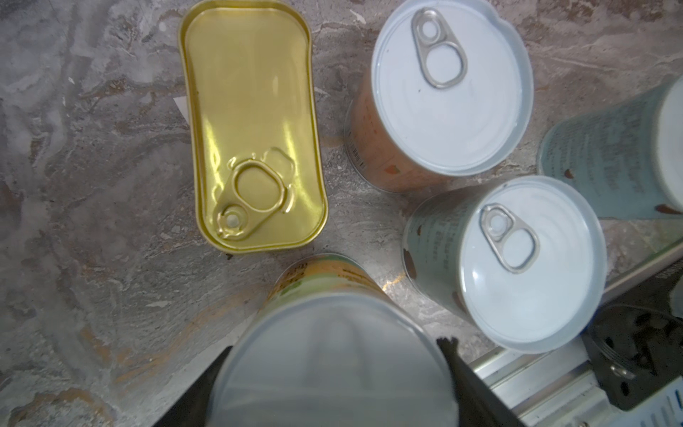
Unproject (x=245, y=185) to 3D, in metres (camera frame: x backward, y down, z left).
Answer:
(-0.104, -0.014, 0.038)

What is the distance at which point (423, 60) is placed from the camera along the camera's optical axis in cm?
10.2

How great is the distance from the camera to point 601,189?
144 mm

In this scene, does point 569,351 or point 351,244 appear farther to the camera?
point 569,351

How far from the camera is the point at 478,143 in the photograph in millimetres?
104

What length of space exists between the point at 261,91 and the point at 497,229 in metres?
0.12

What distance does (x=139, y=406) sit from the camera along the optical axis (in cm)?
14.2

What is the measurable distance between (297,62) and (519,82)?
0.324 ft

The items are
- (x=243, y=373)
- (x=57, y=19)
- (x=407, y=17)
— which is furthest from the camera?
(x=57, y=19)

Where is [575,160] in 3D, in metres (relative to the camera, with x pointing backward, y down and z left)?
(-0.153, -0.036, -0.154)

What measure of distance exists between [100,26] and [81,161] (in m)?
0.07

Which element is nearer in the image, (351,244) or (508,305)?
(508,305)

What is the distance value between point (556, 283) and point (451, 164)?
7.4 cm

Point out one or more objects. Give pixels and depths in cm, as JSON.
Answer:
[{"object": "flat gold tin", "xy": [254, 122], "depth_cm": 10.5}, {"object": "orange-labelled can", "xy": [447, 88], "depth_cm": 10.3}, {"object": "yellow-green labelled can", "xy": [324, 288], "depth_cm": 7.7}]

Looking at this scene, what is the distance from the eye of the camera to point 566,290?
0.11 m

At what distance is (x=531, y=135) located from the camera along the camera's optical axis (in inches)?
7.03

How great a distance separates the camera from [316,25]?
0.510 feet

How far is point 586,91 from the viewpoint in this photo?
18.4 centimetres
